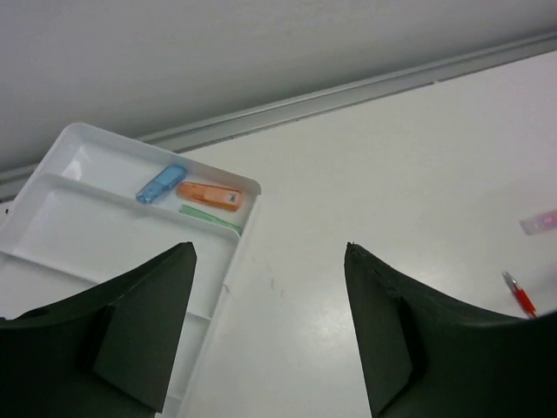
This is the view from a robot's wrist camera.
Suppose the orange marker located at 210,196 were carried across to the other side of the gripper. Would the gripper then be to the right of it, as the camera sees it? no
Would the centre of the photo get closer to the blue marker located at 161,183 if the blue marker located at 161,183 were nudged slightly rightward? yes
